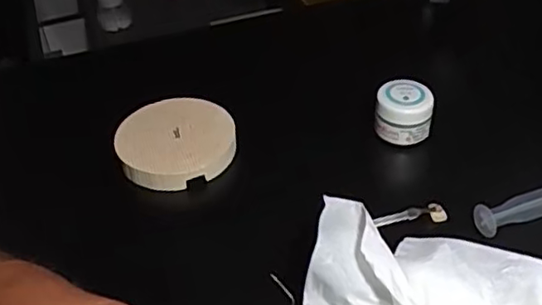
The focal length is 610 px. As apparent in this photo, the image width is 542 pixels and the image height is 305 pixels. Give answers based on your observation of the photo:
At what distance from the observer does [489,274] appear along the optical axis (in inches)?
10.16

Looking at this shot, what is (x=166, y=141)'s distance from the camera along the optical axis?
35.7 cm

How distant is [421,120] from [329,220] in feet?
0.36

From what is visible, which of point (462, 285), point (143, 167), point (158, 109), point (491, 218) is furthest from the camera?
point (158, 109)

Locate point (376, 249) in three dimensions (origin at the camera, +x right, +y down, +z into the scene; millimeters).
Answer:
(44, 40, 255)

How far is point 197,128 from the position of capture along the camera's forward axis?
1.186ft

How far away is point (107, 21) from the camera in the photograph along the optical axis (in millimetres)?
930

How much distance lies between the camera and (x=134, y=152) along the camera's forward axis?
347 millimetres

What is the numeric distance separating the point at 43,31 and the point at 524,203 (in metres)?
0.93

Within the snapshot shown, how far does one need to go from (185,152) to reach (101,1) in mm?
641

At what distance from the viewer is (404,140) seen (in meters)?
0.35

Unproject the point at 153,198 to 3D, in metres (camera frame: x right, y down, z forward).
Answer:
(-0.066, 0.026, 0.348)

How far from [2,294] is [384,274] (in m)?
0.14

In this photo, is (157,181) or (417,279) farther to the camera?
(157,181)

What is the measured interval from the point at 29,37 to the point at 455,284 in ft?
3.63

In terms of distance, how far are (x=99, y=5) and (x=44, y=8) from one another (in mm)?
309

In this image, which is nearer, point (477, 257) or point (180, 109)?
point (477, 257)

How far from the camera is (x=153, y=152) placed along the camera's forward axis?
1.143 ft

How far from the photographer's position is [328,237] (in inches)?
10.30

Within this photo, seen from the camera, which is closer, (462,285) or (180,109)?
(462,285)

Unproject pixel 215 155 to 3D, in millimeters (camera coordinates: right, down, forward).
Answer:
(-31, 1, 342)

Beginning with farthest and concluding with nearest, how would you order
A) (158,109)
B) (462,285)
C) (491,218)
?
(158,109)
(491,218)
(462,285)

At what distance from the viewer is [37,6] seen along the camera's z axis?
1144 millimetres
